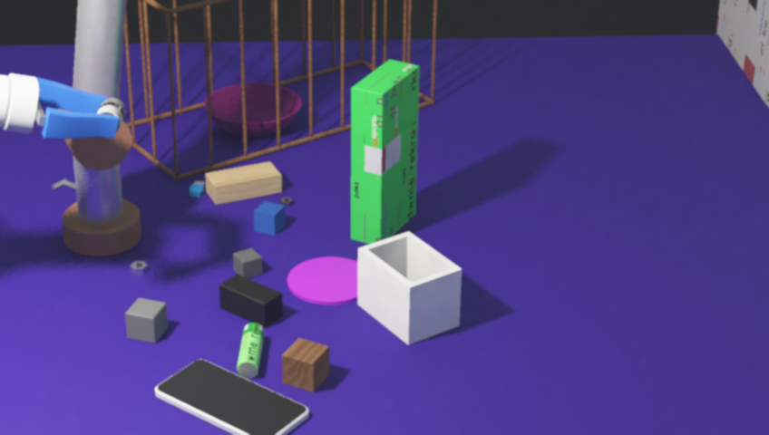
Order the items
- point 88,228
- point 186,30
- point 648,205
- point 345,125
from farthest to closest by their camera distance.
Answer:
point 186,30
point 345,125
point 648,205
point 88,228

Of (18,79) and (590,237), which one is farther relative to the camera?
(590,237)

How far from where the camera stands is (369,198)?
1.738 meters

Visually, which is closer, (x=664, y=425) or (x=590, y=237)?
(x=664, y=425)

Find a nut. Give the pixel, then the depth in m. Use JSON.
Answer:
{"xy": [139, 268], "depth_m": 1.697}

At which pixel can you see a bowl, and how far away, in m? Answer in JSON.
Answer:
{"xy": [256, 108], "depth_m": 2.061}

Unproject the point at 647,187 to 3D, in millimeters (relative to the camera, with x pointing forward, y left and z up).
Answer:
(1899, -321, 37)

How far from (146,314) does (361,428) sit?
0.265 m

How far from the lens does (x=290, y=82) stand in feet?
7.041

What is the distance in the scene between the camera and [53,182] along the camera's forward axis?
188.8 cm

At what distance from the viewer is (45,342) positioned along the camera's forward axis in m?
1.585

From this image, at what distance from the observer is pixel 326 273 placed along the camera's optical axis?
170.3cm

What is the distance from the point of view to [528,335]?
160.8 centimetres

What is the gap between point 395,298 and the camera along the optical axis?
1.585 m

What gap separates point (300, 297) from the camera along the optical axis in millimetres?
1663

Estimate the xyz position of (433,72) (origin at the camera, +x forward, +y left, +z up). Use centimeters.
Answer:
(207.3, -6.6, 19.3)

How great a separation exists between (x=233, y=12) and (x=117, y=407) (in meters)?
2.785

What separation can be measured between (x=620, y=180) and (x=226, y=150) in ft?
1.624

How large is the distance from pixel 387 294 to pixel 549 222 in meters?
0.300
